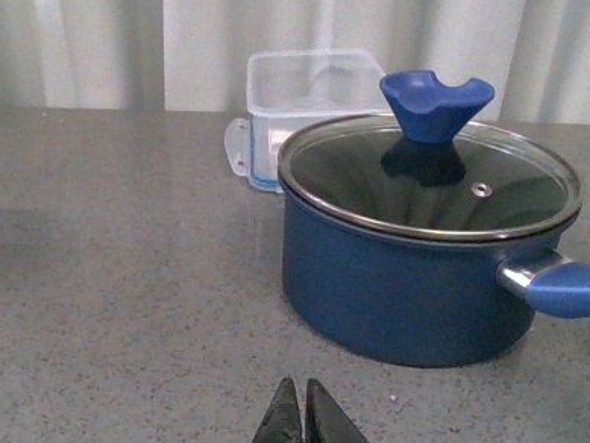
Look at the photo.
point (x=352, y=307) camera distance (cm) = 33.3
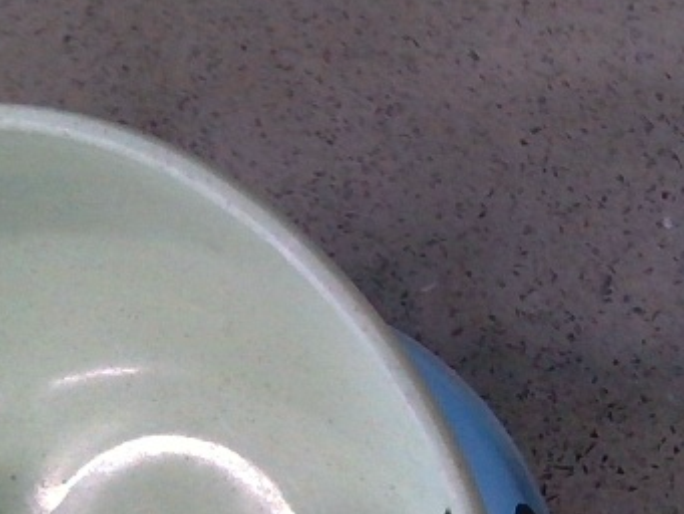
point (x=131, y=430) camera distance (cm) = 14.2
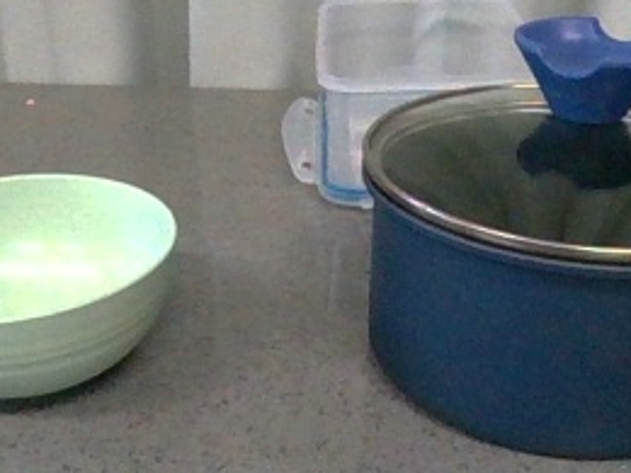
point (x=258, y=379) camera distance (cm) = 40.5
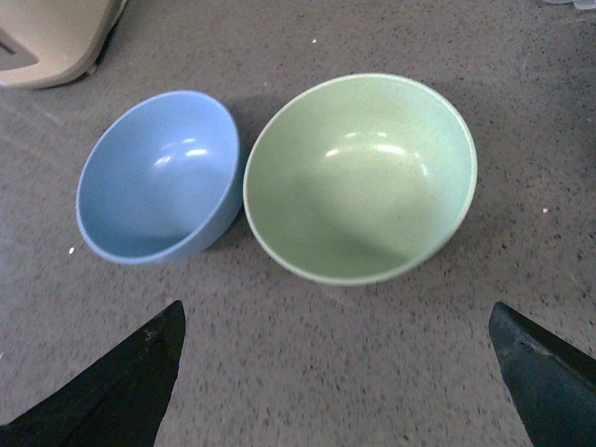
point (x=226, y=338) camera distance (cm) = 26.2
